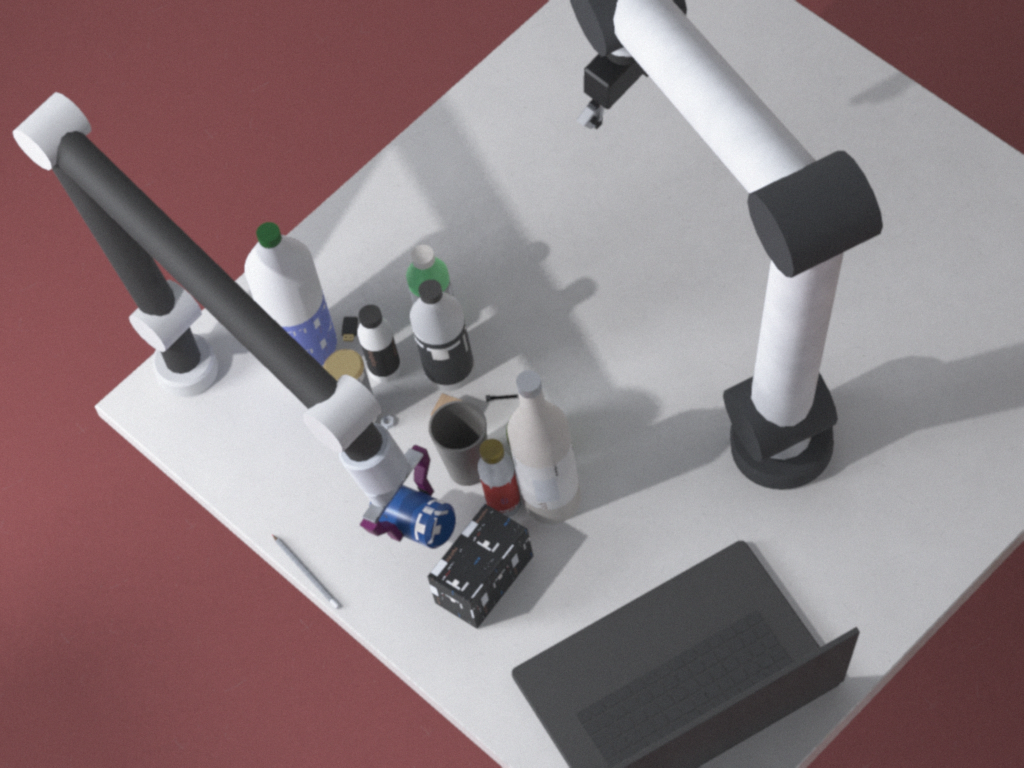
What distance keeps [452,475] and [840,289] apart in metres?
0.58

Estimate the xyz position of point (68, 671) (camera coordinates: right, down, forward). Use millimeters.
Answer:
(-670, 434, 4378)

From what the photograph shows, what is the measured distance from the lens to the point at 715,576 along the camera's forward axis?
3655 mm

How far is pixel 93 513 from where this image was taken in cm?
451.2

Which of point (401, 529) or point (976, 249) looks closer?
point (401, 529)

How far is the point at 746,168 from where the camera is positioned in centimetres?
316.3

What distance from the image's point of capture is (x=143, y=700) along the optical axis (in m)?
4.34

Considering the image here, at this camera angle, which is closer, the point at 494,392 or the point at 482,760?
the point at 494,392

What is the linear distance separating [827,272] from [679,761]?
65.0 centimetres

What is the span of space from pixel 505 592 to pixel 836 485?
446 millimetres

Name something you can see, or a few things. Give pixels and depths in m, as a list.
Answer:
- bottle (498, 478): 3.655 m
- plug (349, 328): 3.906 m

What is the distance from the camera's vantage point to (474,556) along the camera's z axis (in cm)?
363.1

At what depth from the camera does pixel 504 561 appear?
363.2 centimetres

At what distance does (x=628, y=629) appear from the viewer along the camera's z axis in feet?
11.91

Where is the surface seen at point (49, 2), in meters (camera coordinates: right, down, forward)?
(-0.804, -0.664, 5.039)

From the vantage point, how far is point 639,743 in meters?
3.55

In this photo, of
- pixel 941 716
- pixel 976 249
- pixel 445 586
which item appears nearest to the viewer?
pixel 445 586

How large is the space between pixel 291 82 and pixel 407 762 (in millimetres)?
1267
